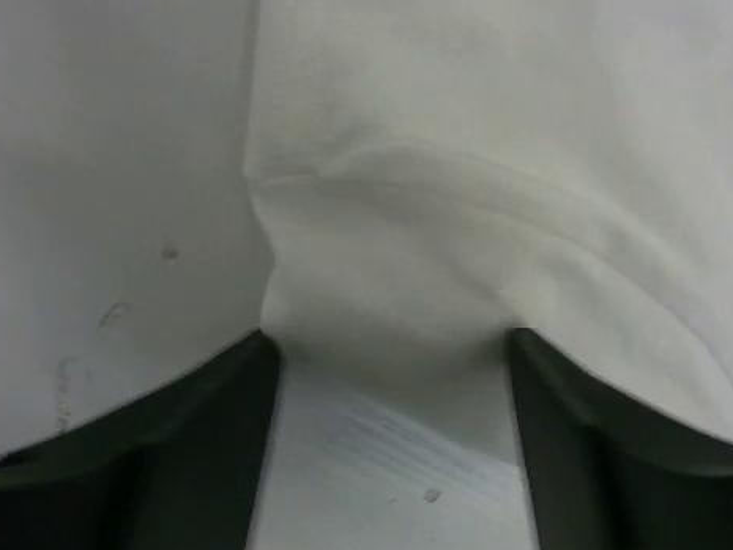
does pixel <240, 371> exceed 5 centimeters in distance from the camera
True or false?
True.
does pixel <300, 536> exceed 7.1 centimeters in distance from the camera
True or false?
True.
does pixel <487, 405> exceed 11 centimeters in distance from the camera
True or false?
True.
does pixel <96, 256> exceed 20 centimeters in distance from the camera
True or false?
False.
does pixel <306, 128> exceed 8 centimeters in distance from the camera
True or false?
True.
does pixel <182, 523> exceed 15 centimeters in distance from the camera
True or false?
False.
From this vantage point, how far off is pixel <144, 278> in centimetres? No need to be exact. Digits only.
15
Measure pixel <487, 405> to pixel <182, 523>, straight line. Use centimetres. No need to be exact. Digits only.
9
